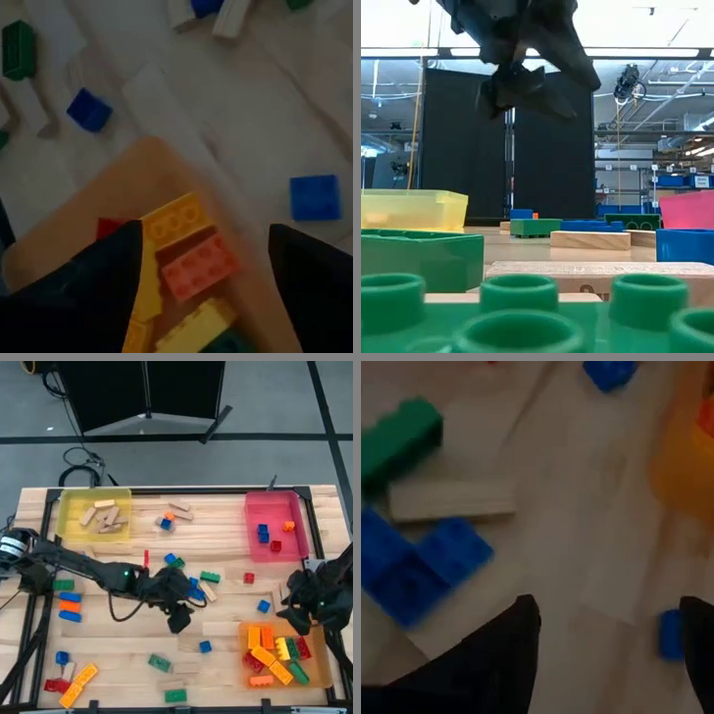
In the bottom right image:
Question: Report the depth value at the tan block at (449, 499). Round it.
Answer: about 9 inches

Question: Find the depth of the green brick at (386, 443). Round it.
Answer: about 8 inches

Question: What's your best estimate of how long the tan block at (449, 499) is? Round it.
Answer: about 3 inches

